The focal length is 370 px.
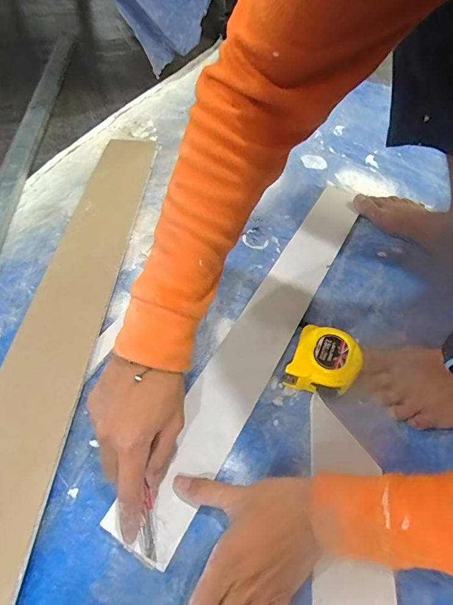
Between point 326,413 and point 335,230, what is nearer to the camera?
point 326,413

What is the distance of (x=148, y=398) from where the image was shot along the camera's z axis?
310mm

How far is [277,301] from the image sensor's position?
1.635ft

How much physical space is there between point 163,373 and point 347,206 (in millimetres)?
464

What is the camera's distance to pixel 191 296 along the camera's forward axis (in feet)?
1.098

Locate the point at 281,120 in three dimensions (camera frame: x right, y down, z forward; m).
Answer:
(0.049, -0.162, 0.326)

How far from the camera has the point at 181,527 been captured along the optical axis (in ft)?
1.119

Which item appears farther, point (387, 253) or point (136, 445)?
point (387, 253)

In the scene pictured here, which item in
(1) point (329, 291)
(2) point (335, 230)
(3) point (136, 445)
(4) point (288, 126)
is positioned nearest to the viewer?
(3) point (136, 445)

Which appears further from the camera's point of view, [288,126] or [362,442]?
[362,442]

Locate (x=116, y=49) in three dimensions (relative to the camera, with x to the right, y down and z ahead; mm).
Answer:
(-314, -722, 1048)

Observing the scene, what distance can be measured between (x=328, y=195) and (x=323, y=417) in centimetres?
39.9

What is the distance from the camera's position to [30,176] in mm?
647

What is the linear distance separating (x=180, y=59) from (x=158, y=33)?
9.3cm

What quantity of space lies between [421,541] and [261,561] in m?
0.127

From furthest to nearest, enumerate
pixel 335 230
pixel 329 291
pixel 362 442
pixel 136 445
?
pixel 335 230, pixel 329 291, pixel 362 442, pixel 136 445

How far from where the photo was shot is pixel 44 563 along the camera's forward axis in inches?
12.86

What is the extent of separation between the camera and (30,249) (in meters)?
0.551

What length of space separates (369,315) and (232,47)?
34.9 centimetres

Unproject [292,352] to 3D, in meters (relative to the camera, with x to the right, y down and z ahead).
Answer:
(0.082, 0.063, 0.456)

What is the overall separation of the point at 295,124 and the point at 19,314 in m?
0.401

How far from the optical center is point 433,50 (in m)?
0.421

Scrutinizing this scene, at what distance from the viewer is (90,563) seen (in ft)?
1.080
